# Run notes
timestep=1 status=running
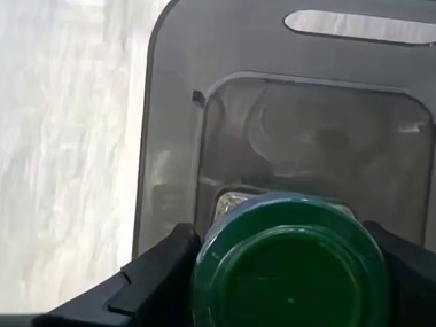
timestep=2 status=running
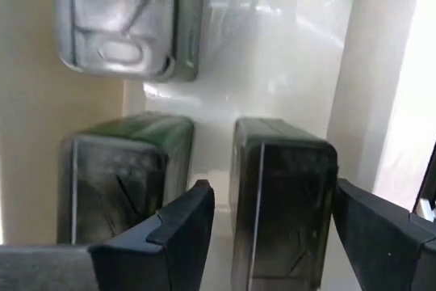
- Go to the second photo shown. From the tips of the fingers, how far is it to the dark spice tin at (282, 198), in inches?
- 0.9 inches.
